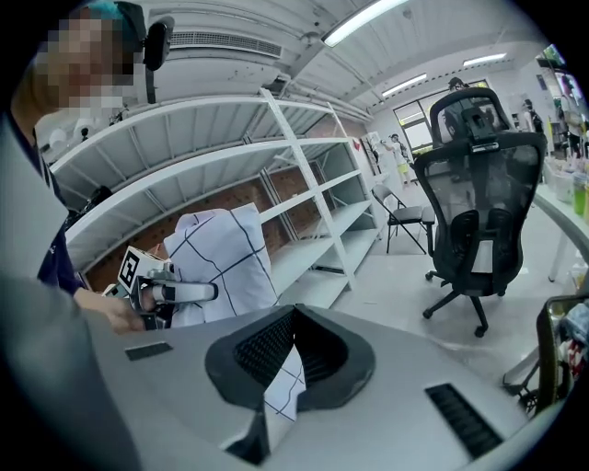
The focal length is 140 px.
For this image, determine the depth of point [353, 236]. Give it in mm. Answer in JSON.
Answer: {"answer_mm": 1867}
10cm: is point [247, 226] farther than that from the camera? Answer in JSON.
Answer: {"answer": true}
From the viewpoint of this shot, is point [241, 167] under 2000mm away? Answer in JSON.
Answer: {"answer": true}
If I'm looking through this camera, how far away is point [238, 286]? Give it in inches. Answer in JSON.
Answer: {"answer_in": 6.6}
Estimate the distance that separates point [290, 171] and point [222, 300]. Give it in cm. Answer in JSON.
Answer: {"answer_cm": 178.5}
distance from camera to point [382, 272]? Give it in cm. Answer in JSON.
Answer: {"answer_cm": 124.7}
